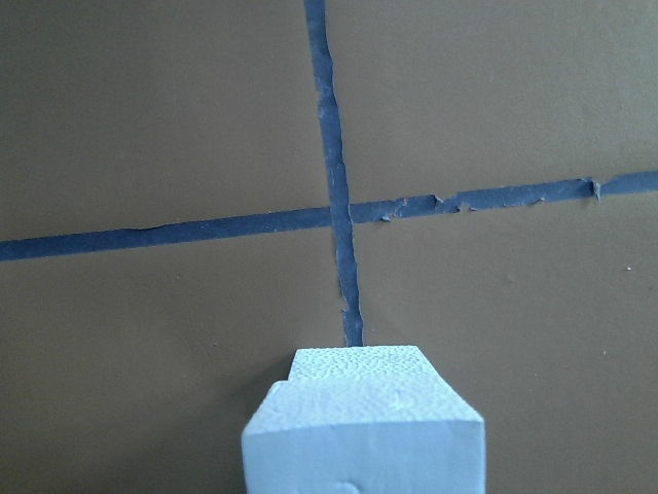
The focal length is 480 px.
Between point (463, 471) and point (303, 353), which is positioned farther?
point (303, 353)

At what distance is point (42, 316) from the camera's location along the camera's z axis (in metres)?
0.237

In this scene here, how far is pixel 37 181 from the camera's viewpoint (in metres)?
0.234

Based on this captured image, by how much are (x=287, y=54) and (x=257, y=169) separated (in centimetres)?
5.8

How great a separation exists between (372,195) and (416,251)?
0.036 m

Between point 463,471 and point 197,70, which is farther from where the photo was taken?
point 197,70

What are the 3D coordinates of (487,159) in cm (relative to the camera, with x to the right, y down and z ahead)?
(7.8, -4.5, 23.6)

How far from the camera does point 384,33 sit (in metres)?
0.234

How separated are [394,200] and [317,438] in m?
0.137

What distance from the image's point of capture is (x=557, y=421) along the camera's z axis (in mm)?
241

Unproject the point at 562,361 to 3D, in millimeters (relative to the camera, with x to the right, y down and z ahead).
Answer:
(117, 56, 240)

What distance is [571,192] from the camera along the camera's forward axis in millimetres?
237

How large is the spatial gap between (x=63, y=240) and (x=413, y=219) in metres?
0.173

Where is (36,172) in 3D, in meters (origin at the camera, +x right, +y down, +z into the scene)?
(-0.144, -0.038, 0.234)

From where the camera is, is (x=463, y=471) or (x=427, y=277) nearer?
(x=463, y=471)

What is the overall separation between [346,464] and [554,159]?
7.23 inches

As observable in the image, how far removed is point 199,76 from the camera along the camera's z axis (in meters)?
0.234

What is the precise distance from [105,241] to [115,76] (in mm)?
81

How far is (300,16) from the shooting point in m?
0.233

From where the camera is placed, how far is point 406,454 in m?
0.129

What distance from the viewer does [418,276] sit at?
23.8 centimetres
